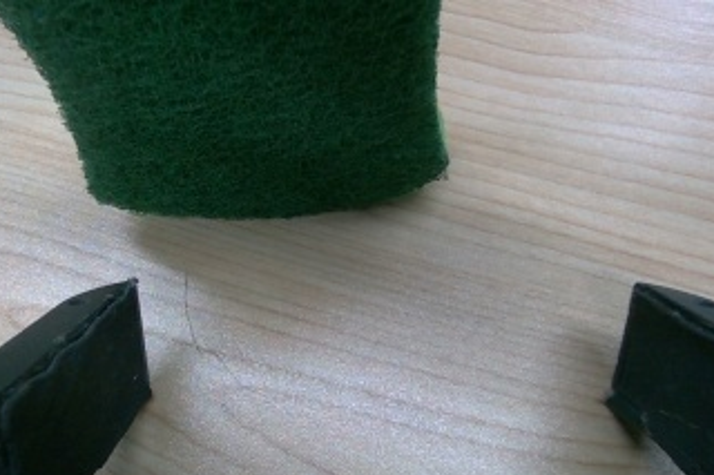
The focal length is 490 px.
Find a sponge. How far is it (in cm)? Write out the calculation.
Pixel: (248, 110)
Edge pixels: (61, 109), (436, 109)
Span in the image = 436 − 61 = 375 px
Physical span ≈ 6.4 cm
Distance = focal length × physical span ÷ span in the image = 490 × 6.4 ÷ 375 = 8.4 cm
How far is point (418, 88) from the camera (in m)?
0.08
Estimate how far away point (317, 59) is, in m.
0.07
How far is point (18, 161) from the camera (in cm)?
12.2
